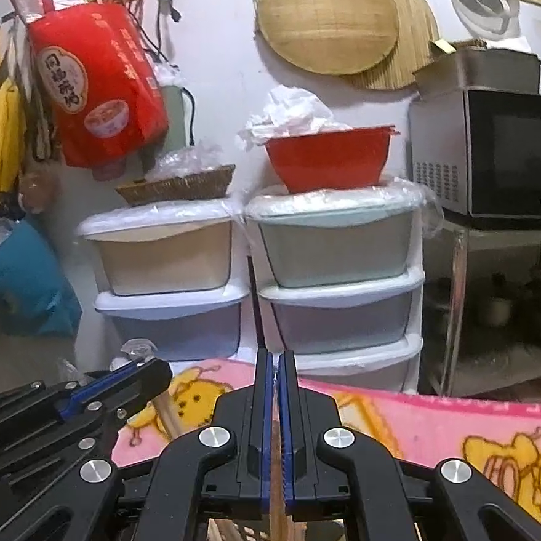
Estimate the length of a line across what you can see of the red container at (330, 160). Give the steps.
Physical span ≈ 23.2 cm
Edge pixels: (274, 167), (387, 154)
Span in the image = √((387 − 274)² + (167 − 154)²) = 114 px
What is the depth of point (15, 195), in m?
0.864
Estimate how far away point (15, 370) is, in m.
1.103
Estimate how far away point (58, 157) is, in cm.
94.0
